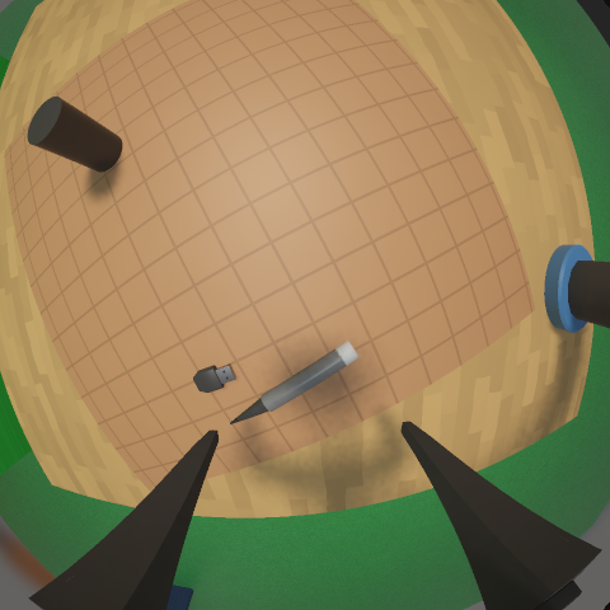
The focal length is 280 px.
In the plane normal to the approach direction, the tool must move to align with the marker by 0.1 inches to the left and 0.1 inches up.
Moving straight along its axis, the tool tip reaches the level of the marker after 2.4 inches.
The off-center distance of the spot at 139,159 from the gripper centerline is 5.2 inches to the left.
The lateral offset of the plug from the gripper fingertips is 2.6 inches to the left.
